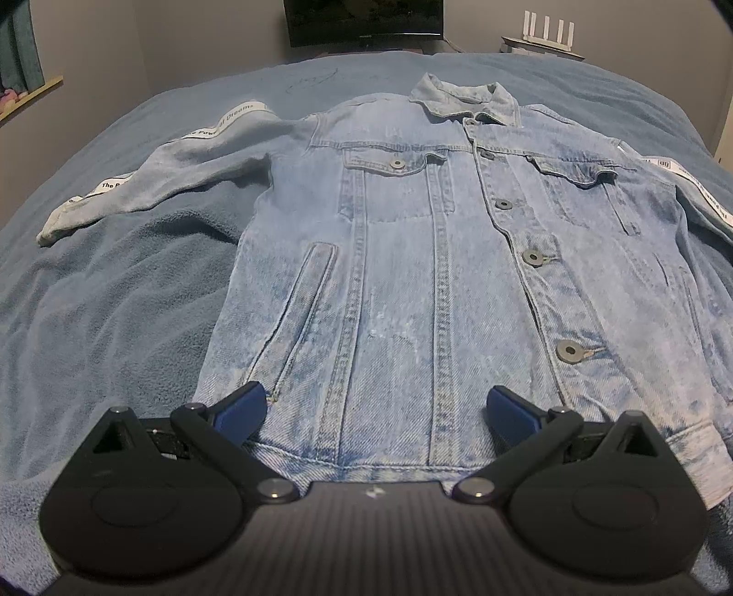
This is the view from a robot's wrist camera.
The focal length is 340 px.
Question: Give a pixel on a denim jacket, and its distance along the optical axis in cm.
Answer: (439, 256), 27.5 cm

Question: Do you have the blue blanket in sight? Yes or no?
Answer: Yes

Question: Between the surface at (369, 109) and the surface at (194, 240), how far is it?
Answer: A string stretched from the surface at (194, 240) to the surface at (369, 109) would measure 35.5 cm.

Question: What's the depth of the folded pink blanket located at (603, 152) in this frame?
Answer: This photo doesn't show any folded pink blanket.

